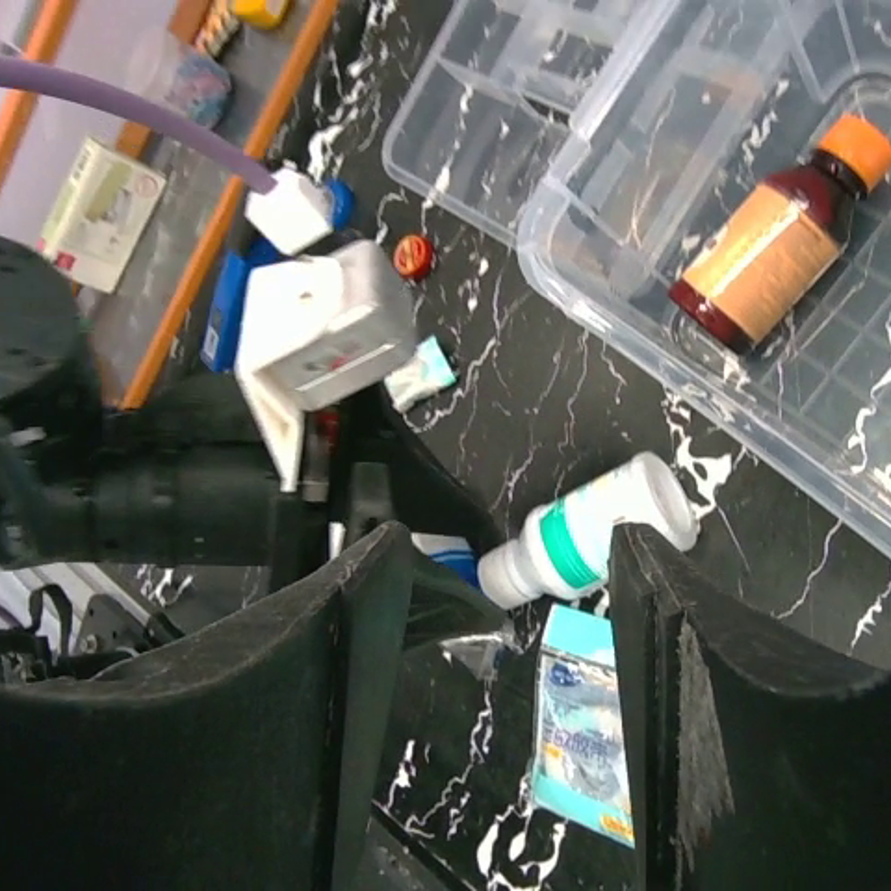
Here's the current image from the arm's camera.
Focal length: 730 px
Suppose the teal packet seen at (x=578, y=769) stays put and the brown bottle seen at (x=784, y=236) gets nudged away from it. Seen from the camera, does the brown bottle seen at (x=784, y=236) slide left or right?
right
After turning the image 90 degrees clockwise, is the teal packet seen at (x=578, y=769) above or below the brown bottle seen at (x=784, y=236)?
above
